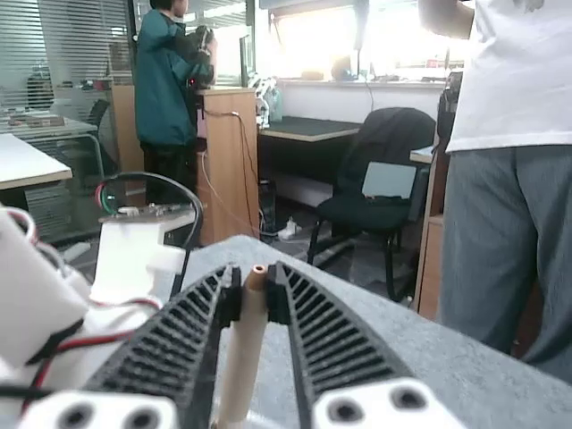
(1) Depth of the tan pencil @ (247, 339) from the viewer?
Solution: 13.7 cm
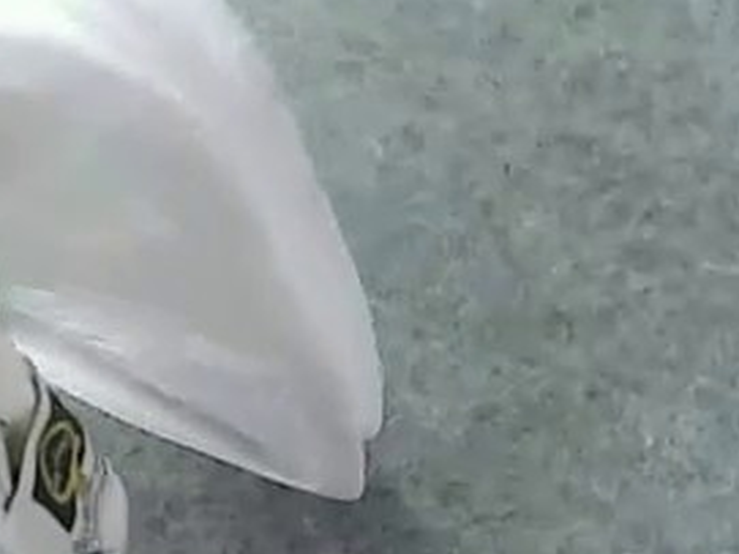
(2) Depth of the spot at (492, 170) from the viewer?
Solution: 32.1 cm
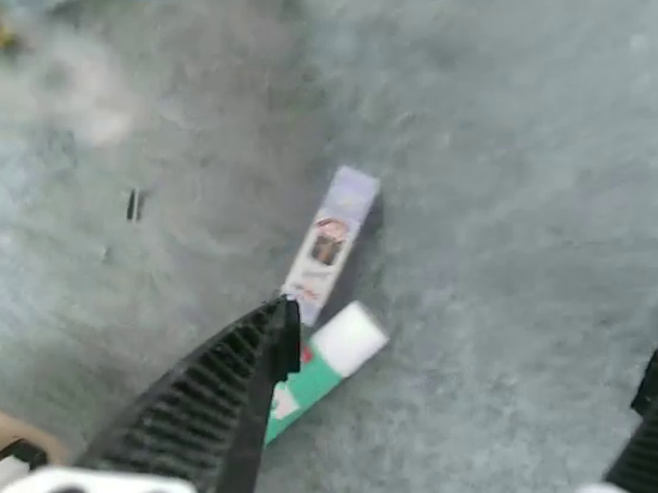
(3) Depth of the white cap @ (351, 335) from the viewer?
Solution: 20.3 cm
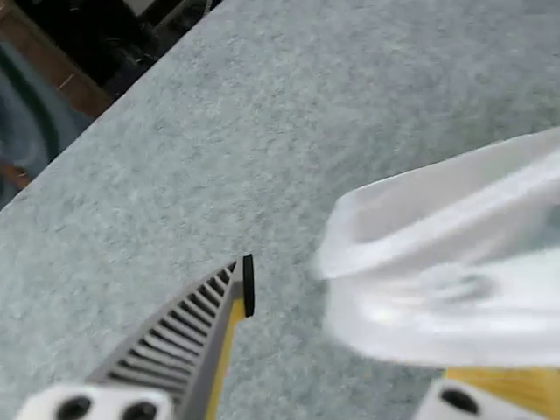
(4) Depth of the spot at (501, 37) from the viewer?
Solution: 28.7 cm
